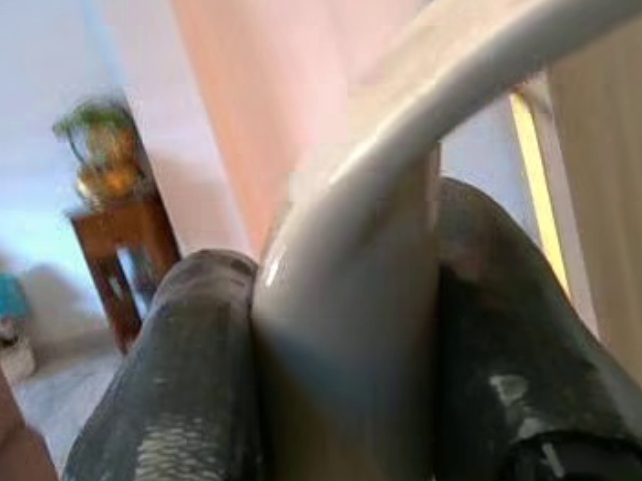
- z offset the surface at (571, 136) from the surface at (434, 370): 929 millimetres.
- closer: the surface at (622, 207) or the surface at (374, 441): The surface at (374, 441).
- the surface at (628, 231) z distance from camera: 1025 millimetres.
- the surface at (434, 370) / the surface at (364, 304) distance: 12 millimetres.
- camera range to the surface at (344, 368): 71 millimetres.
